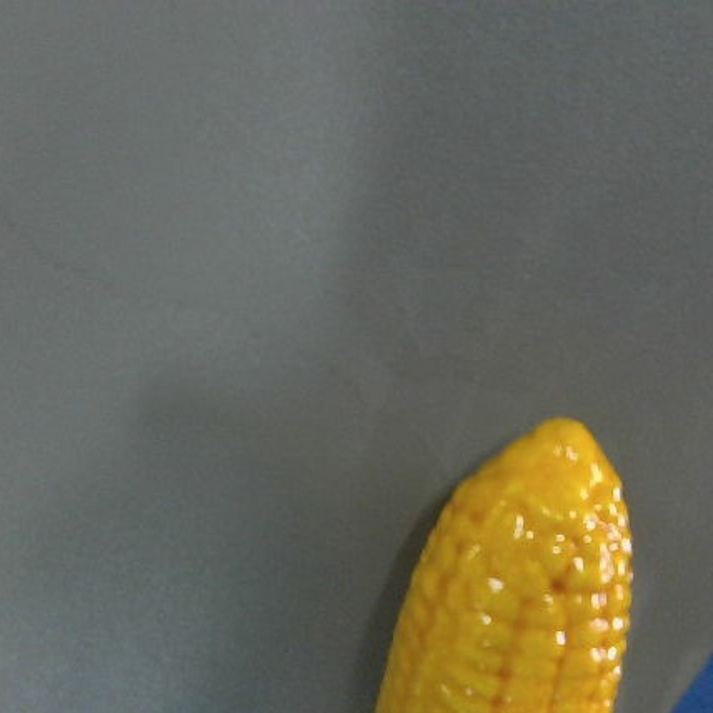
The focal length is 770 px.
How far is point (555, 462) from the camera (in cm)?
13.3
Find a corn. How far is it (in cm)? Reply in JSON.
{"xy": [510, 640], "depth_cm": 12.5}
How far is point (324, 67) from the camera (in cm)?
13.1
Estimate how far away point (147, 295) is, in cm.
14.4
